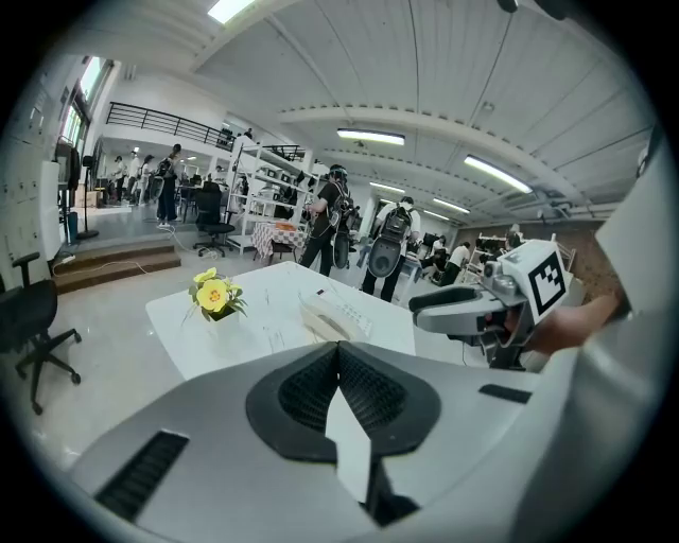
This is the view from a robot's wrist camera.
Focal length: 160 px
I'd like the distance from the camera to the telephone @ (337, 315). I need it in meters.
0.42 m

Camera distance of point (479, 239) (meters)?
3.68 m

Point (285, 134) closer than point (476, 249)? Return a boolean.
true

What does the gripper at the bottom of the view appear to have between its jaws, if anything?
A thin white piece

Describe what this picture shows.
A fisheye view from a gripper shows a white table with yellow flowers and a pale telephone-like object, in a large bright workspace where several people stand among shelves and office chairs.

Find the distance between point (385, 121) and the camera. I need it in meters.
1.87 m

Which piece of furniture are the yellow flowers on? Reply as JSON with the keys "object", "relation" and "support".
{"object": "yellow flowers", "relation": "on", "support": "white table"}

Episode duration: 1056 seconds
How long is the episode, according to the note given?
1056 seconds

